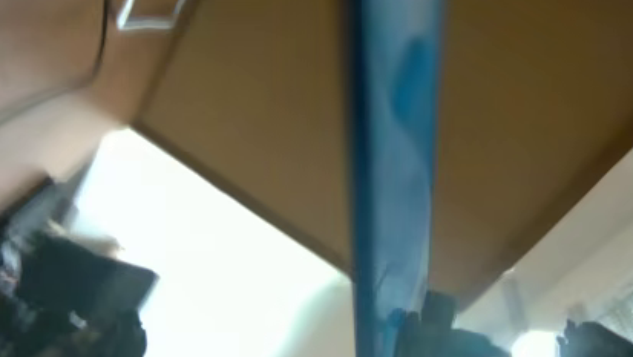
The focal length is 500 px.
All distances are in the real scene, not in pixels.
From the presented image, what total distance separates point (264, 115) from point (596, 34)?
61.8cm

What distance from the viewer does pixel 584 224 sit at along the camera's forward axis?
2.512 meters

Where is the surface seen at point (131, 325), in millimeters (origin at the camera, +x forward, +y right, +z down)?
(94, -33, 27)

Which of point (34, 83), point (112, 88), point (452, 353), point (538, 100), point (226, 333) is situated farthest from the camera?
point (226, 333)

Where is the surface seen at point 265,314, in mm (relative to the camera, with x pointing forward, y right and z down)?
(2427, -235, 651)

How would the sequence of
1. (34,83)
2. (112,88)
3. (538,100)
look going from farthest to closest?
(538,100) → (112,88) → (34,83)

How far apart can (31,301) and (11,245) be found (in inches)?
3.13

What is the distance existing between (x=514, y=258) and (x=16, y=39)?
930mm

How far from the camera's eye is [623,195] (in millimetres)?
2389

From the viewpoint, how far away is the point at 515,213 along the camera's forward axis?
97.3cm

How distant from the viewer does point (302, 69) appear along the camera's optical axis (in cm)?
91.8

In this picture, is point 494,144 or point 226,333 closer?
point 494,144

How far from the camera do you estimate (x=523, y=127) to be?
89.7 centimetres

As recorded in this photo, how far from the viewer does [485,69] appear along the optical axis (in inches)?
33.89

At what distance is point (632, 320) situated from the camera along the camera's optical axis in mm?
2399

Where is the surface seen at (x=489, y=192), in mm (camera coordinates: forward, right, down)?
(961, 344, 27)

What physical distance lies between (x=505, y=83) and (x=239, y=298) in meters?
1.835

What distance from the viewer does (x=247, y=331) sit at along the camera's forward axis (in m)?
2.481

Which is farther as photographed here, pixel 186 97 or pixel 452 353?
pixel 186 97

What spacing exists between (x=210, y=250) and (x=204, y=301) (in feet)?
1.080

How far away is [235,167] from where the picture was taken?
1028 millimetres

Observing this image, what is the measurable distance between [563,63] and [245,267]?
1.739 metres

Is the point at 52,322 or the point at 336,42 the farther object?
the point at 336,42
